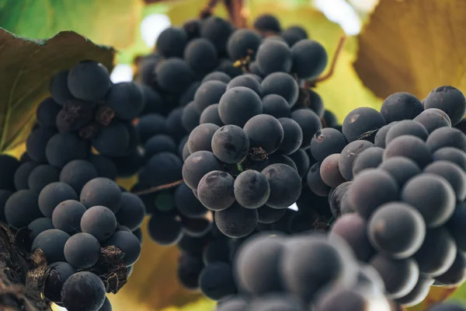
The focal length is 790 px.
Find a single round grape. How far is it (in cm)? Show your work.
Location: (315, 265)
Edges: (279, 267), (351, 263)
Span in pixels = sqrt((351 - 279)^2 + (267 - 263)^2) = 72 px
True span ≈ 1.6 cm
Distance from the camera = focal length * true span / span in pixels = 790 * 1.6 / 72 = 17.6 cm
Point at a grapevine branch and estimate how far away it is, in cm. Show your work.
Location: (158, 188)
Edges: (134, 193), (182, 181)
Span in pixels = sqrt((182 - 134)^2 + (193 - 181)^2) = 49 px
True span ≈ 1.9 cm
Distance from the camera = focal length * true span / span in pixels = 790 * 1.9 / 49 = 30.6 cm
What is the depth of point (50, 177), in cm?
28.6
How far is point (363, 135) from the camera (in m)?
0.250
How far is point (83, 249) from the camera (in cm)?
24.7
